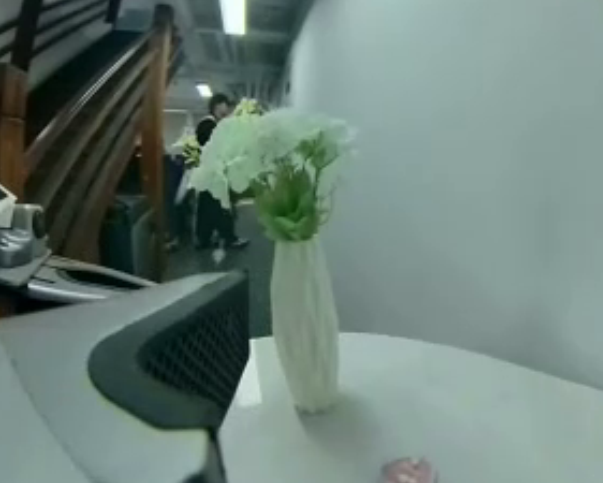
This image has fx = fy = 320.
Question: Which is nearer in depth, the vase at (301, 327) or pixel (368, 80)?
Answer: The vase at (301, 327)

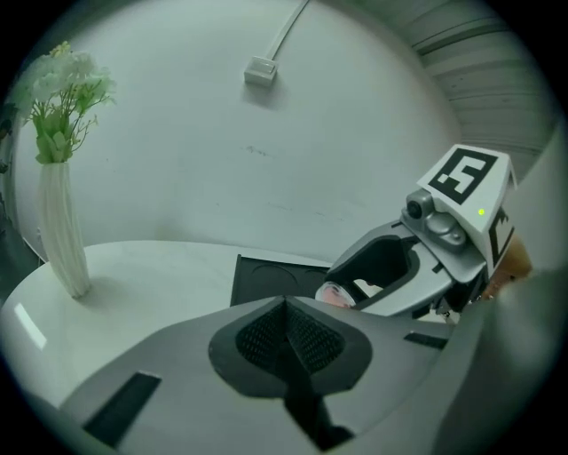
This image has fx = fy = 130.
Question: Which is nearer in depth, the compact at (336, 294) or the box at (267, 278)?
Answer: The compact

